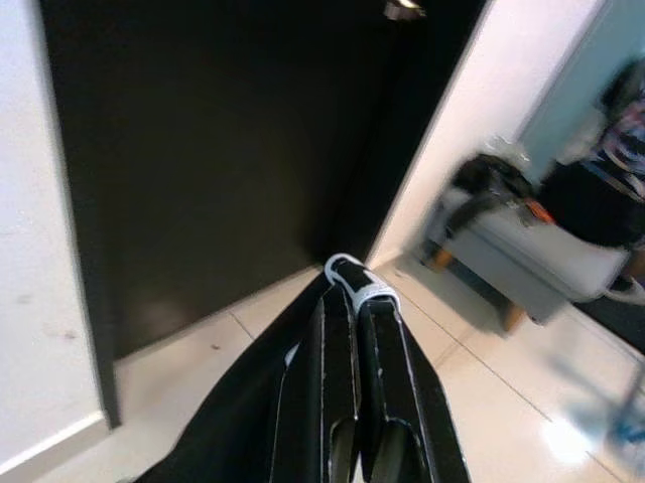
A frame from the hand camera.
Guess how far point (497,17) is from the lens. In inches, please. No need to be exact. 37in.
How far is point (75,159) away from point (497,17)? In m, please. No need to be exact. 0.93m.
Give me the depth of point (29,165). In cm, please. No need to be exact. 40cm.
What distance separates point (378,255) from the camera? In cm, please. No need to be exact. 130cm.
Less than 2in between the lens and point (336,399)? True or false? False.
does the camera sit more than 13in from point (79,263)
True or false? True.
